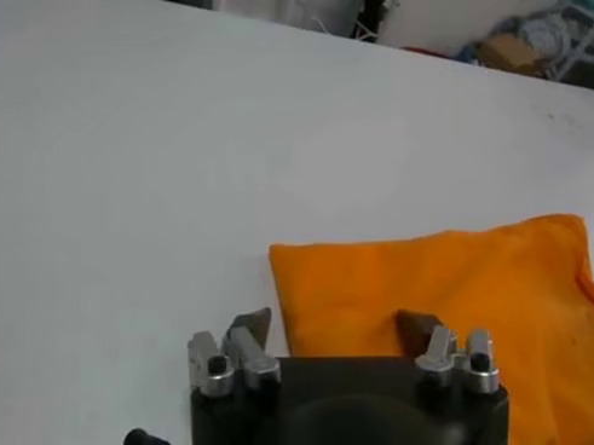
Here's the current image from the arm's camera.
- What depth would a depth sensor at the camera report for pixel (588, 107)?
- About 64.9 centimetres
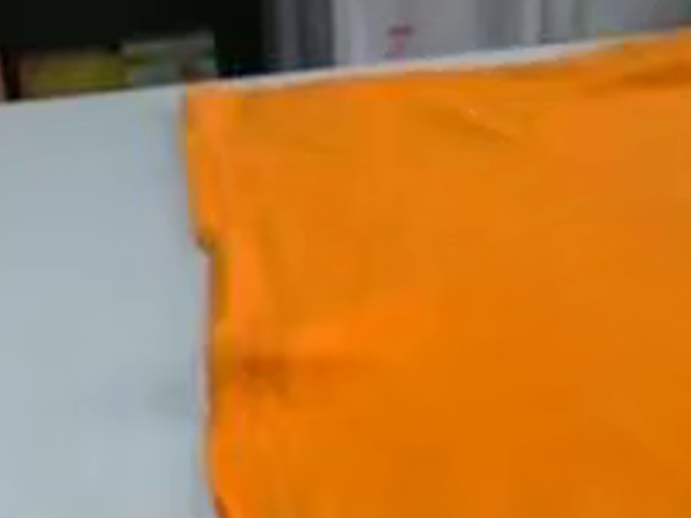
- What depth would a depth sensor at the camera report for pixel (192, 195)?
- About 49.0 centimetres
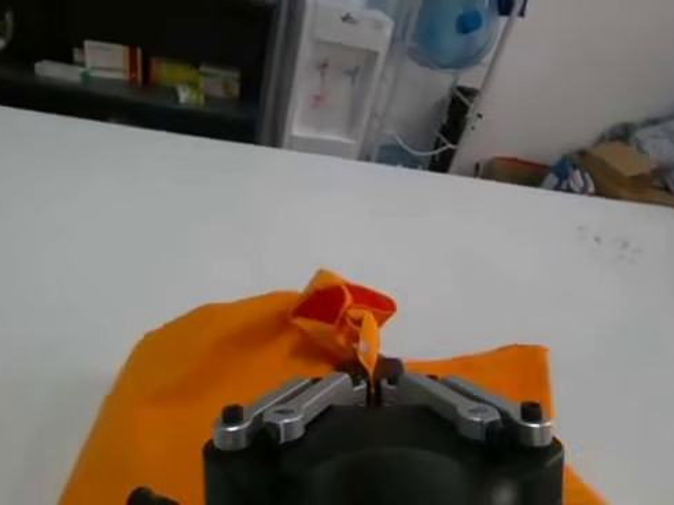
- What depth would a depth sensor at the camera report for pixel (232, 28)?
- About 164.2 centimetres
